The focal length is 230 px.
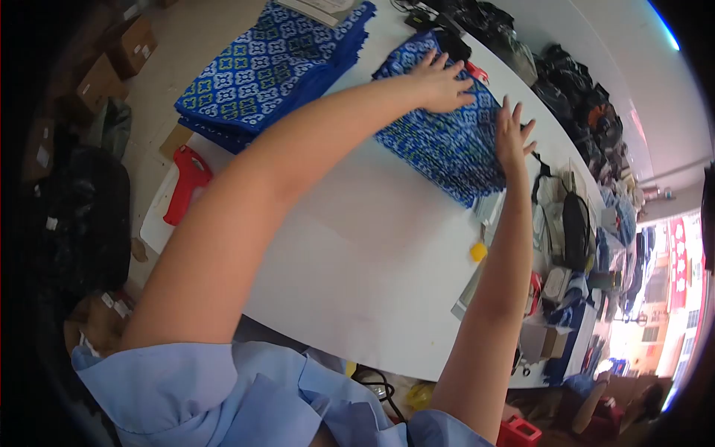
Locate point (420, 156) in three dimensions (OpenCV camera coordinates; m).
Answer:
(0.099, -0.115, 0.413)

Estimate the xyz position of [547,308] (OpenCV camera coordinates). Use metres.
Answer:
(0.558, 0.280, 0.505)

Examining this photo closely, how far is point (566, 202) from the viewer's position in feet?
1.715

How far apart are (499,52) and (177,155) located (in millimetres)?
1951

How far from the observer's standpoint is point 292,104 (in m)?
0.251

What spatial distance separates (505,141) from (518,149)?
0.027 meters

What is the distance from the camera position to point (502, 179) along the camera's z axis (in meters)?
0.340

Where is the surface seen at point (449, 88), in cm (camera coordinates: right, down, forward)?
(11.4, -18.1, 26.9)

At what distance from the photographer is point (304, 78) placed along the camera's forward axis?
246mm

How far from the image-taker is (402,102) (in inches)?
8.88

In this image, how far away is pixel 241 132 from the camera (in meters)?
0.205

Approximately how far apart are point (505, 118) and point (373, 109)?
0.256m

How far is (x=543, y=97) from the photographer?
4.732 ft

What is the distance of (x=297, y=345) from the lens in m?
0.337

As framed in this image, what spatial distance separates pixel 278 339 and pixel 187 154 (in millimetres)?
348

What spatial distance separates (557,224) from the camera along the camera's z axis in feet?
1.712
